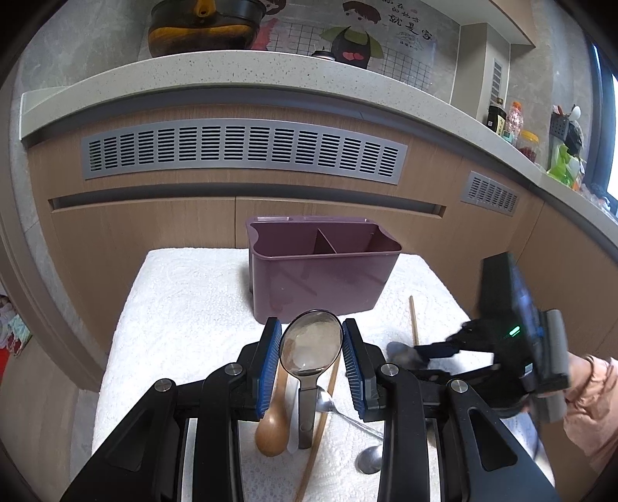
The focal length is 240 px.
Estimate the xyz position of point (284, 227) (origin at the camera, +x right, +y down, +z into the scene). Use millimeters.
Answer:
(-32, -42, 296)

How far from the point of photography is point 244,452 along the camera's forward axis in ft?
0.505

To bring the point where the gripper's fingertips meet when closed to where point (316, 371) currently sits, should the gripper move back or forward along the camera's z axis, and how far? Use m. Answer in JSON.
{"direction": "back", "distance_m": 0.022}

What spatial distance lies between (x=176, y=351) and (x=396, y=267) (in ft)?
1.320

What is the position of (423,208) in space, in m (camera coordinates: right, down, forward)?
(0.247, -0.114, 0.466)

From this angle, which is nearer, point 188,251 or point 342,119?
point 342,119

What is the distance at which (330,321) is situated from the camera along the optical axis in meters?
0.115

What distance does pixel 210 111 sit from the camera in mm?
277

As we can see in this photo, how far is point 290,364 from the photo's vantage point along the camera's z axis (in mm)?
110

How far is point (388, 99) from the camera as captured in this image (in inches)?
11.51

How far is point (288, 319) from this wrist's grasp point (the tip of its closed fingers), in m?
0.166

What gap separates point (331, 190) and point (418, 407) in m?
0.386

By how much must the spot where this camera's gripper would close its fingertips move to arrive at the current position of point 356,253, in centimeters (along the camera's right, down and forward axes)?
(5.1, -4.2, 12.6)

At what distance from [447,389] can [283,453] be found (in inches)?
6.94

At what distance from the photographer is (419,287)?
40.2 cm

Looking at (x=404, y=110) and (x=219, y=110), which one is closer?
(x=219, y=110)

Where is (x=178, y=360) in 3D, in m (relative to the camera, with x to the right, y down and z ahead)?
(-0.145, 0.110, 0.217)

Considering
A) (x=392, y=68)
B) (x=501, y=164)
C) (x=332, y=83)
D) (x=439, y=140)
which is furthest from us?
(x=392, y=68)

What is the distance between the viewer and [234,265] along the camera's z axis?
37.1 cm

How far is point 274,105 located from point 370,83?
0.485ft

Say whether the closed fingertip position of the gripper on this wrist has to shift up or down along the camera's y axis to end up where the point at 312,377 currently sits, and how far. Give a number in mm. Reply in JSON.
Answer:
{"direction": "down", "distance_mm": 24}

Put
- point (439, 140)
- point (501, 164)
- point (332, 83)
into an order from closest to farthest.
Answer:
point (332, 83) < point (439, 140) < point (501, 164)

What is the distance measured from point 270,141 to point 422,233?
1.225 feet

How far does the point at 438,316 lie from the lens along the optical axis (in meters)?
0.342

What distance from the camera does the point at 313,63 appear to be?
245 millimetres

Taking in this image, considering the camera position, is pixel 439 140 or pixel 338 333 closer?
pixel 338 333

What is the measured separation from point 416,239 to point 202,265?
442mm
